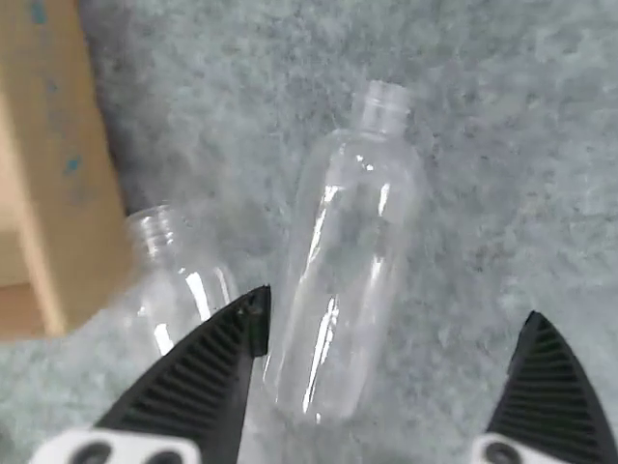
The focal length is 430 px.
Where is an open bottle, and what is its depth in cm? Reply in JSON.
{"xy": [348, 261], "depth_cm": 17.7}
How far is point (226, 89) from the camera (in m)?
0.163
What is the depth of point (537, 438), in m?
0.078
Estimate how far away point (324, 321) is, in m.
0.184
